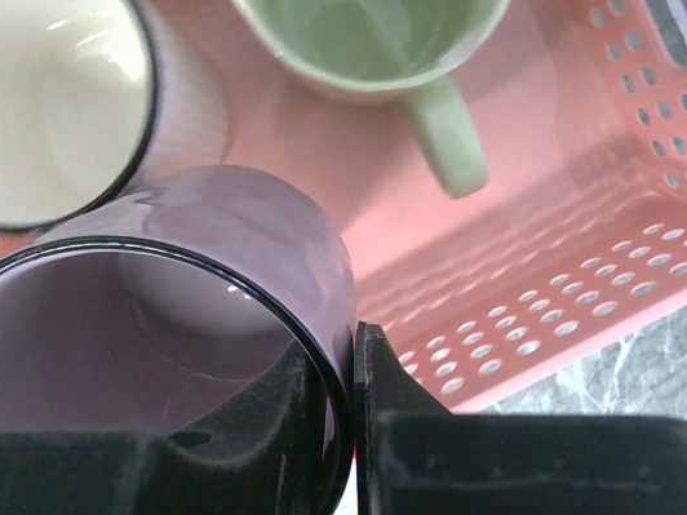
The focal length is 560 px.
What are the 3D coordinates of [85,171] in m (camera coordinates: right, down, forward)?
(-0.113, -0.038, 0.251)

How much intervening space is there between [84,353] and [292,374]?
0.084m

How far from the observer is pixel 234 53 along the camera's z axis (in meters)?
0.248

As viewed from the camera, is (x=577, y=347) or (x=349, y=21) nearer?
(x=577, y=347)

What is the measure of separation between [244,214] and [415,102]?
7.8 centimetres

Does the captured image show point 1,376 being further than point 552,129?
No

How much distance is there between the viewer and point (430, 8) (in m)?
0.238

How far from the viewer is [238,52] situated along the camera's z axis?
9.76 inches

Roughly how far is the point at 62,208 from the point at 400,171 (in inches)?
5.48

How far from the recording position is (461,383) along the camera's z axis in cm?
19.7

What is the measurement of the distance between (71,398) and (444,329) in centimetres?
15.3

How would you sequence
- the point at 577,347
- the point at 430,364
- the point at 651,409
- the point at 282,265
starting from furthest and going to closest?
the point at 651,409, the point at 430,364, the point at 577,347, the point at 282,265

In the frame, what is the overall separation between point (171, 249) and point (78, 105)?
0.567 feet

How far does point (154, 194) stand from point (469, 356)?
0.131 m

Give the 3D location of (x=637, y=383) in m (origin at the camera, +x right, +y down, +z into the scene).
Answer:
(0.143, 0.062, 0.264)

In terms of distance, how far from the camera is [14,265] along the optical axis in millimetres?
108

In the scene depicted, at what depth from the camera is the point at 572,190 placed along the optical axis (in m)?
0.251

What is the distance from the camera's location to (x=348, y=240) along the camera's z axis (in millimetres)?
258

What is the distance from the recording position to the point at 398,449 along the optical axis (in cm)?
3.3

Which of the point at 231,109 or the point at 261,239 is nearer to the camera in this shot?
the point at 261,239

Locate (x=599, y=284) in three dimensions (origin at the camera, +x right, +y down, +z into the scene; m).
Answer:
(0.096, 0.010, 0.205)

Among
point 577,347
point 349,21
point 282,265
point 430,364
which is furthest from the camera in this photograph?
point 349,21

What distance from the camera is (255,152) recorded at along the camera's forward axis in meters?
0.254
